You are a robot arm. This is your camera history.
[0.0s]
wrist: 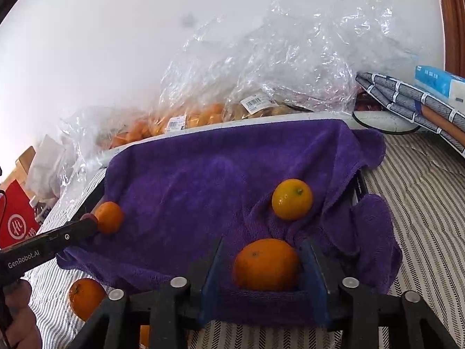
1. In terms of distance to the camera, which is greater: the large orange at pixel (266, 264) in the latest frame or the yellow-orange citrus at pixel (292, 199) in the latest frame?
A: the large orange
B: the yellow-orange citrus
B
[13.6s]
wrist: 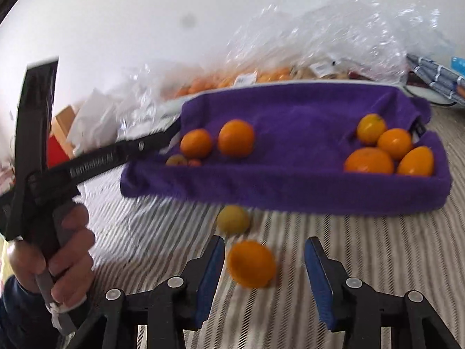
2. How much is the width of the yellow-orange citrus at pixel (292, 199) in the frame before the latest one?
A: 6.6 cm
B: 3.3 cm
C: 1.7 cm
B
